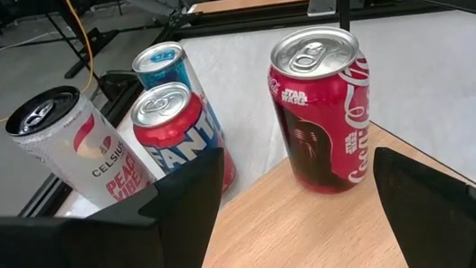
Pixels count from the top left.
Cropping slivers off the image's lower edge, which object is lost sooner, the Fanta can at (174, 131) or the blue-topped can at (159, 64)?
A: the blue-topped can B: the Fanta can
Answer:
B: the Fanta can
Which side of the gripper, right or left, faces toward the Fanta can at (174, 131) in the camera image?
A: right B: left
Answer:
B: left
